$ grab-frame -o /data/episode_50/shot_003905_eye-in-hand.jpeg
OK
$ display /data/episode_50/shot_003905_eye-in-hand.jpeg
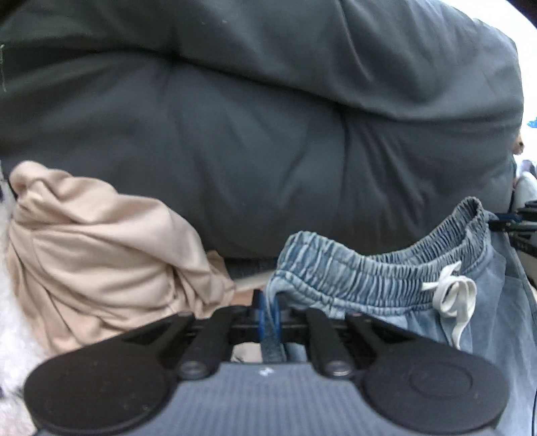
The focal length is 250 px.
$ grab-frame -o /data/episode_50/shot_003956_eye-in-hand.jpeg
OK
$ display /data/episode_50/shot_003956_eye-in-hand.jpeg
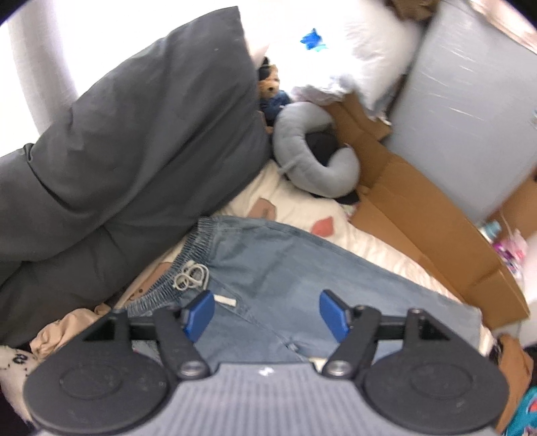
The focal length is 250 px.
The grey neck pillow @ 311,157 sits 60.2 cm from the camera.
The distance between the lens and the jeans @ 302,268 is 57.8 cm.
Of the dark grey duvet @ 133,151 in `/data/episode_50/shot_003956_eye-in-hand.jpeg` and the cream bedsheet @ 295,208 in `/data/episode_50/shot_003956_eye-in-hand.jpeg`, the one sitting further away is the cream bedsheet.
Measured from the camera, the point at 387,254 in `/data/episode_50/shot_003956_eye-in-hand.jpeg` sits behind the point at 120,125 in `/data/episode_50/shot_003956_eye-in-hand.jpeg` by 31.5 cm.
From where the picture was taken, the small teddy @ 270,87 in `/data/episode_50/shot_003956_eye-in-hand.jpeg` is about 55.5 cm away.
